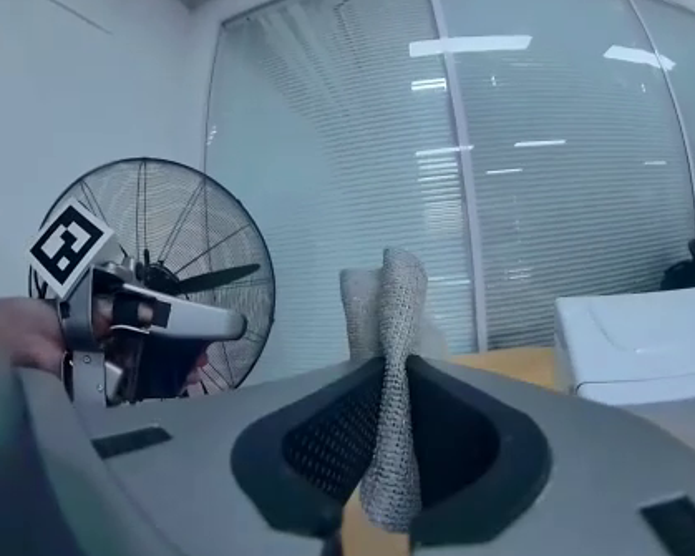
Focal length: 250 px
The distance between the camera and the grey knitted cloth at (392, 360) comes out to 10.6 cm.
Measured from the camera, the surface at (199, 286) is 73.7 cm away.
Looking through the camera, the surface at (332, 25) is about 76.3 cm away.
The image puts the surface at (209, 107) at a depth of 99.7 cm.
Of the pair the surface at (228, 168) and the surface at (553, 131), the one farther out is the surface at (228, 168).
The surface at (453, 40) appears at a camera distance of 63.0 cm.
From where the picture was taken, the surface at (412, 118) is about 74.8 cm away.
